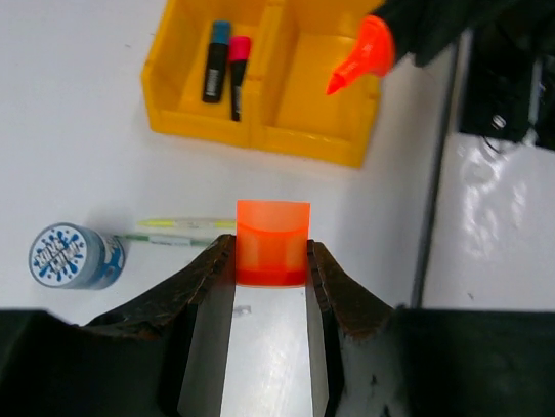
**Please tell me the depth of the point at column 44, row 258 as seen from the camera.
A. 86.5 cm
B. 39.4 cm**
B. 39.4 cm

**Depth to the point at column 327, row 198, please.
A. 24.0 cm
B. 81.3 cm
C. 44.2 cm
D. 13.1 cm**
C. 44.2 cm

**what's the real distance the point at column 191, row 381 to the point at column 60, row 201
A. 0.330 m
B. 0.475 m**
B. 0.475 m

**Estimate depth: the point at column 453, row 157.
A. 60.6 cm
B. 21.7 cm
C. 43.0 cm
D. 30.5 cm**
C. 43.0 cm

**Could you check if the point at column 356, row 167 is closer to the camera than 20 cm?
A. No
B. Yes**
A. No

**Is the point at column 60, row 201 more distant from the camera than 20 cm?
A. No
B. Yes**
B. Yes

